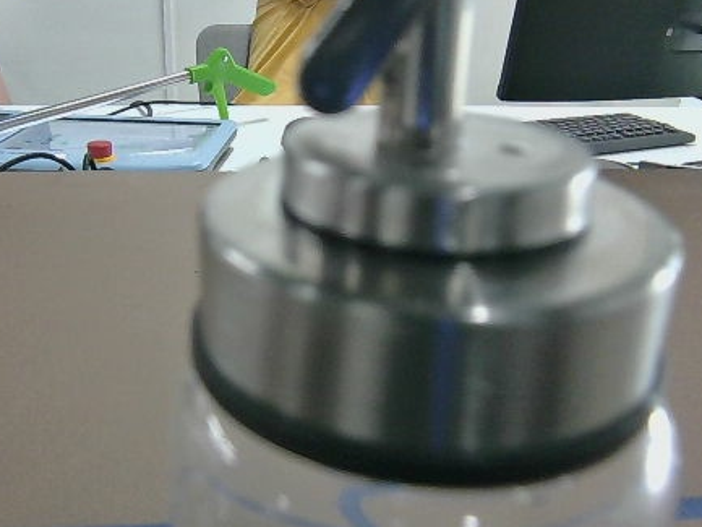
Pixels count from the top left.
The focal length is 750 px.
Judging by depth only, is the spot at pixel (686, 459) nearer to the viewer than the spot at pixel (208, 0)? -> Yes.
Depth of the spot at pixel (72, 140) minus depth of the spot at pixel (138, 424)? -> 0.640 m.
Checking: how far is the spot at pixel (300, 5) from my camera right now? -> 1.468 m.
how far apart the spot at pixel (138, 424) and the spot at pixel (248, 49) -> 1.418 m.
Measure the spot at pixel (72, 140) to the spot at pixel (300, 5), straight line. -> 0.679 m.
Of the spot at pixel (347, 21) and the spot at pixel (248, 49), is the latter farther from the camera? -> Yes.
